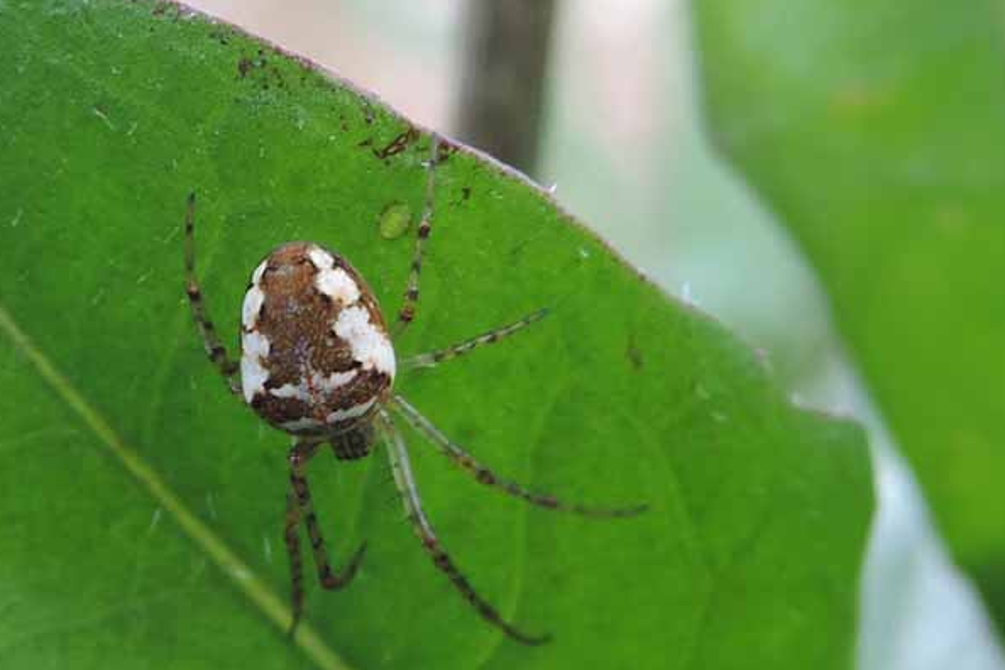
What's the overall length of the spider at pixel 347,389? Report lengths in cm. 1.4 cm
i need the depth for the spider at pixel 347,389
Report lengths in cm. 6.0 cm
